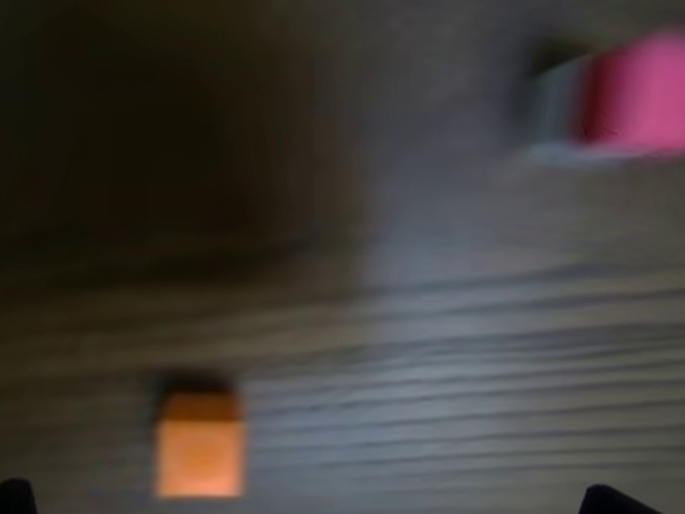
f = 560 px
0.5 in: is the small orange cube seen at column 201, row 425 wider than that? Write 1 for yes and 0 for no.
1
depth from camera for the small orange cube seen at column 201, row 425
~180 mm.
